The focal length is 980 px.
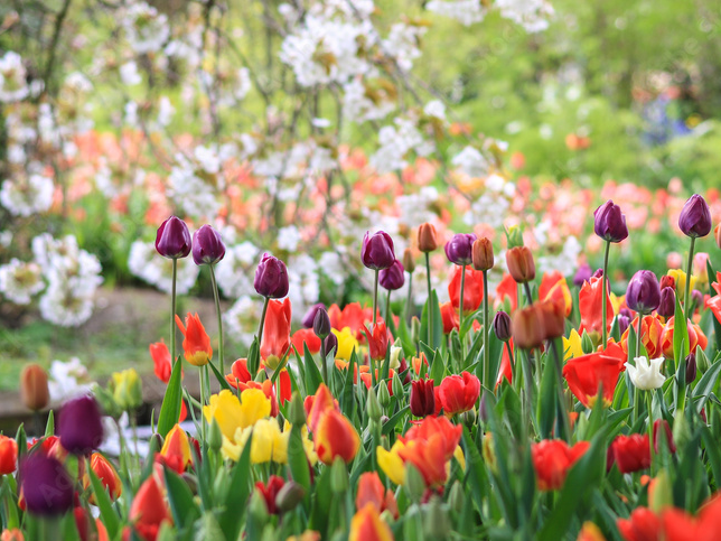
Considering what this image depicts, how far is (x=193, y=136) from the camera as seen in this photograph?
8475 mm

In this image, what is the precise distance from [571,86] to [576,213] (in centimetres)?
425

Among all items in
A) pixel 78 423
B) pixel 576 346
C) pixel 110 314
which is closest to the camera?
pixel 78 423

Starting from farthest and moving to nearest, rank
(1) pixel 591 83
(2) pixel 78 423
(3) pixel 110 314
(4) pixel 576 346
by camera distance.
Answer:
(1) pixel 591 83 > (3) pixel 110 314 > (4) pixel 576 346 > (2) pixel 78 423

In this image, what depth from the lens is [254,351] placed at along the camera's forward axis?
1.56 meters

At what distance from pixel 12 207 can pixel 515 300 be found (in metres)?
3.19

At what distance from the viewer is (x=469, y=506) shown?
1.01 m

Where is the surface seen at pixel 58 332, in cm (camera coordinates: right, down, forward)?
(-178, 36, 586)

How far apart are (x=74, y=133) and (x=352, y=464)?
3907mm

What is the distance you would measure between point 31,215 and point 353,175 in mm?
3690

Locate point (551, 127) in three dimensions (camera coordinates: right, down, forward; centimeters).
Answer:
(173, -130, 881)

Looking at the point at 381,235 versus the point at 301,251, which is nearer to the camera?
the point at 381,235

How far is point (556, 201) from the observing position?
20.2 ft

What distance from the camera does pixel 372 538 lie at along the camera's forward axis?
854 mm

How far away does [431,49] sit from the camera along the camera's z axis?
9.85 m

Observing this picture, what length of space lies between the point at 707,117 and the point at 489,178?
10546 mm

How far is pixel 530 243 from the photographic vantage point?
2.97m

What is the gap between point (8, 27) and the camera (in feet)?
12.5

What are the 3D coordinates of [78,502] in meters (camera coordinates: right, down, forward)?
(-0.32, 0.26, 1.13)

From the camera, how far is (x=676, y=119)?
11491mm

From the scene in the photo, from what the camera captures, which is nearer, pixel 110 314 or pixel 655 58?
pixel 110 314

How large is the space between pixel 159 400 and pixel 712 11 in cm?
953

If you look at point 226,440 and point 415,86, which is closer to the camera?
point 226,440
